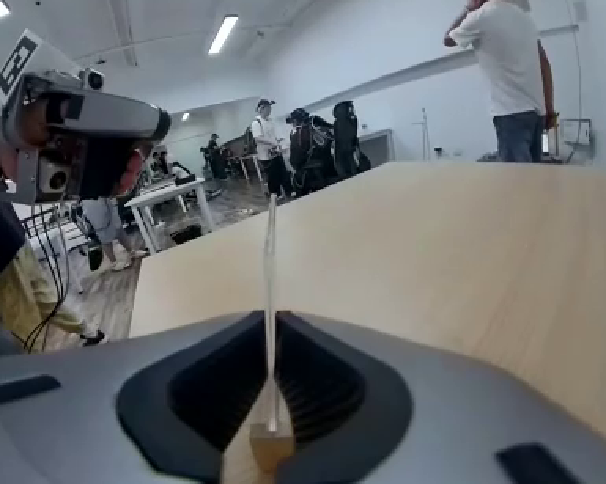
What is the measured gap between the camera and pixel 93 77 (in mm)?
143

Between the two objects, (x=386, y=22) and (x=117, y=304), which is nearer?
(x=117, y=304)

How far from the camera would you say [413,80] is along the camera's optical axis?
240.0 cm

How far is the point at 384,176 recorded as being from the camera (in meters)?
0.784

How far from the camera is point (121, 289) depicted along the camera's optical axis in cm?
197.9

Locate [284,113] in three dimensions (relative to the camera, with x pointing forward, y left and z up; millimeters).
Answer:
(4793, 375, 2859)

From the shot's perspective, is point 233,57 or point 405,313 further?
point 233,57

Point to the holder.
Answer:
(268, 443)

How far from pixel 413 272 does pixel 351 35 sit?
365.8 cm

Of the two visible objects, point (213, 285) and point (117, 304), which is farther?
point (117, 304)

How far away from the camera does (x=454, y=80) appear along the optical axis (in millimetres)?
2041

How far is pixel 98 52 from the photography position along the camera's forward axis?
217.3 centimetres

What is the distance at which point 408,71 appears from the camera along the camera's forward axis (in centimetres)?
236.6

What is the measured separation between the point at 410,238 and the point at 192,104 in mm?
5475

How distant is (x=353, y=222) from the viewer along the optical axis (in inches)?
20.08

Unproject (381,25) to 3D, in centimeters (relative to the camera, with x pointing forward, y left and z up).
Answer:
(216.7, -108.2, 260.1)

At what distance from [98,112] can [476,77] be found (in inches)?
120.22

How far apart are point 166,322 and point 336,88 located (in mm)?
4024
